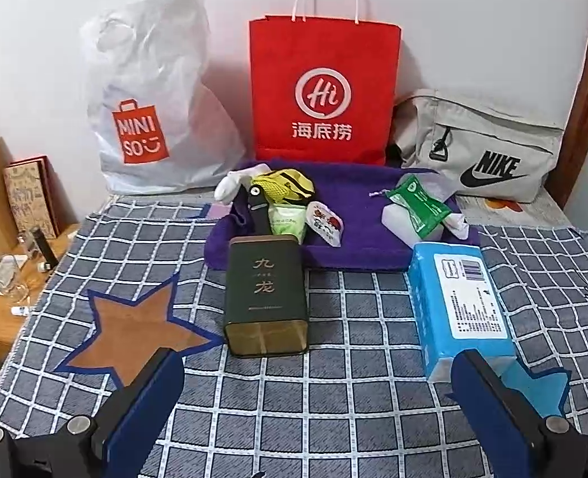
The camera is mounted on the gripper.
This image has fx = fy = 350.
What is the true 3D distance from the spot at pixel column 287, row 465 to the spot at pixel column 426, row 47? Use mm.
Close to 680 mm.
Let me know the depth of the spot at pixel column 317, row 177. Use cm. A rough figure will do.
57 cm, roughly.
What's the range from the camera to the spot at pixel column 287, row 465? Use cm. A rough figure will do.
Close to 25 cm.
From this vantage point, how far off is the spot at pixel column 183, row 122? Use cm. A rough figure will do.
The depth is 45 cm.
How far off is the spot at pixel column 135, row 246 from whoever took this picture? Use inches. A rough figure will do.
About 18 in.
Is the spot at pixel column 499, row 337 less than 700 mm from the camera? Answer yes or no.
yes
